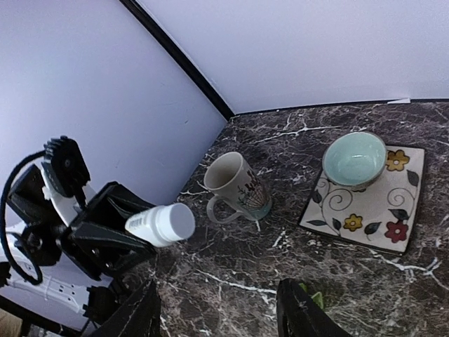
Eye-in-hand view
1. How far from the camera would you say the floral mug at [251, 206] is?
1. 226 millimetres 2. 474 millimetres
2. 474 millimetres
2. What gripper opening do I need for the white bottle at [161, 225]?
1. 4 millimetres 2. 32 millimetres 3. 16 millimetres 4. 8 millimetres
2. 32 millimetres
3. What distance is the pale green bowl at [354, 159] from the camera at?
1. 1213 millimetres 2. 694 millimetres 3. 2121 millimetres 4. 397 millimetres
4. 397 millimetres
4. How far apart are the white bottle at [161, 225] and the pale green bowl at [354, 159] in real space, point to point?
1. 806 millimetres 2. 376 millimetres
2. 376 millimetres
